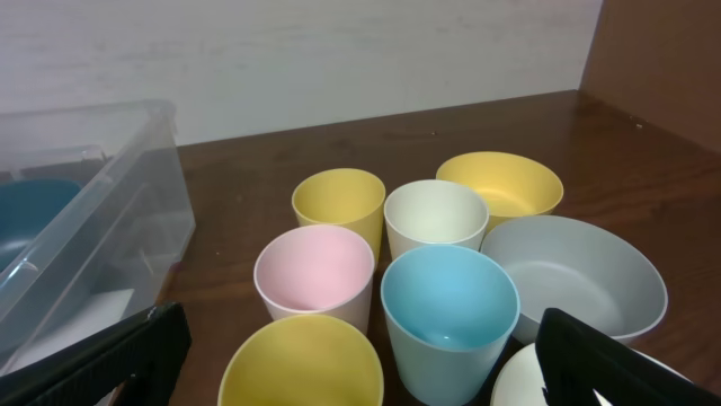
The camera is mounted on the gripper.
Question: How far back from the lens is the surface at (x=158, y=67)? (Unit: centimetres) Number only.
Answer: 51.7

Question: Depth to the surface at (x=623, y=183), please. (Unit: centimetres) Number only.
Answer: 42.8

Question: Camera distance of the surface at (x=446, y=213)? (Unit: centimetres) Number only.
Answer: 30.7

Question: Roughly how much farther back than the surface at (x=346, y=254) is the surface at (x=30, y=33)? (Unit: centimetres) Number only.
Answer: 20.0

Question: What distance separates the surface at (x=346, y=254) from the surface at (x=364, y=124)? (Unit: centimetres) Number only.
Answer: 38.2

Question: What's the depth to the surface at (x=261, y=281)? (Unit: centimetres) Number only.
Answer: 23.0

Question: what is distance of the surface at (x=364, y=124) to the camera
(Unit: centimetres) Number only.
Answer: 60.7

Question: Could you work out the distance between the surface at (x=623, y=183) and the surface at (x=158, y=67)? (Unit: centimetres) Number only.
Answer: 62.8

